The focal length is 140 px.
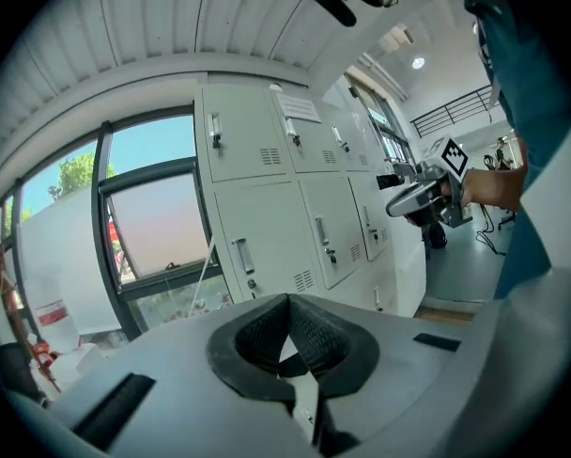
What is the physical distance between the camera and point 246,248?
0.422m

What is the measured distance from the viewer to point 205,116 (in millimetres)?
385

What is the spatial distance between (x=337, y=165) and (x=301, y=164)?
0.215m

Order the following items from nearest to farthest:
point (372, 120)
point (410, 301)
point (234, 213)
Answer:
point (234, 213)
point (410, 301)
point (372, 120)

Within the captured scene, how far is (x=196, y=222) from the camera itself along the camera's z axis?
1.095m

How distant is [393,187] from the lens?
765mm

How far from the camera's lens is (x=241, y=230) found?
42.1 cm

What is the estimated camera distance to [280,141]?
1.655 ft

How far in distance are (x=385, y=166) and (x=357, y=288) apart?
918mm

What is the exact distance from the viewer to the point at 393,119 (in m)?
3.468

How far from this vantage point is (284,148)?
1.671ft

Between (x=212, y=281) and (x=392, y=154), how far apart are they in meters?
4.345

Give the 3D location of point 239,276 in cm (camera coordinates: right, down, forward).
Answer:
(-13.7, 14.5, 40.6)

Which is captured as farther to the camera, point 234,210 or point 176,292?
point 176,292

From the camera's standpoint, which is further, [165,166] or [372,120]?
[372,120]

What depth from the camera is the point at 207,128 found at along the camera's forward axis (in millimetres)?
388

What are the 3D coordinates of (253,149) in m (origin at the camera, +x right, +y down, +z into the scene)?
(-0.116, -0.284, 0.456)

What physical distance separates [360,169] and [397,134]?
15.692 feet

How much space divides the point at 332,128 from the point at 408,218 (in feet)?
2.214

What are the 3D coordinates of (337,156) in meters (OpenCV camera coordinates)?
(0.261, -0.362, 0.637)

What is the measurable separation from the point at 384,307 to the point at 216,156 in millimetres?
1167

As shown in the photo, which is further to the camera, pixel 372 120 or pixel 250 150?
pixel 372 120

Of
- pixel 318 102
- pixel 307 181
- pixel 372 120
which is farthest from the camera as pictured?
pixel 372 120
